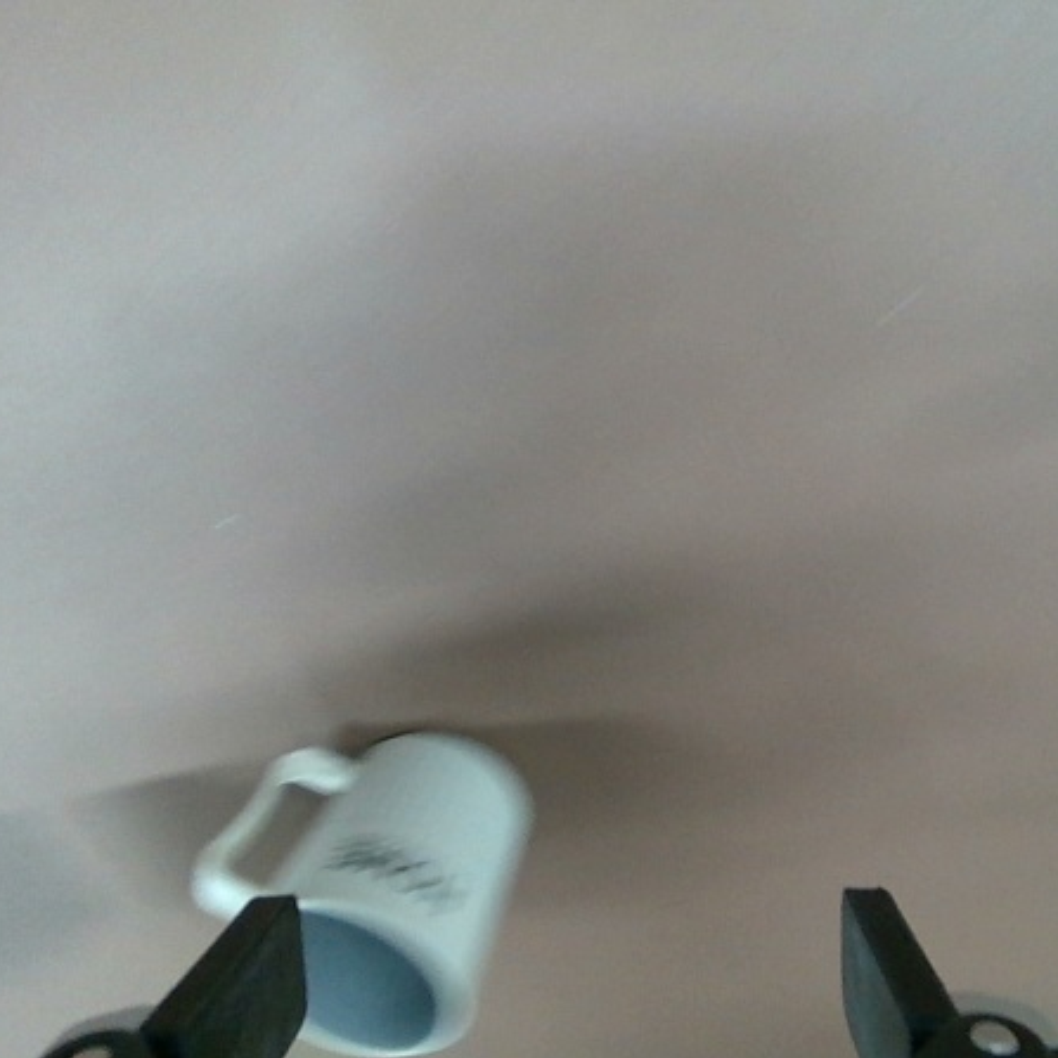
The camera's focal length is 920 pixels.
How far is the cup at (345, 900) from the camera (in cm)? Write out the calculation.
True size: about 11.7 cm
Edges: (305, 1040), (393, 738)
Size in the image = sqrt((393 - 305)^2 + (1040 - 738)^2) = 315 px
Depth = focal length * true size / size in the image = 920 * 11.7 / 315 = 34.2 cm
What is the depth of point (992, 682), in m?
0.331
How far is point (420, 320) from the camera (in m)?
0.304
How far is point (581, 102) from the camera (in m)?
0.264
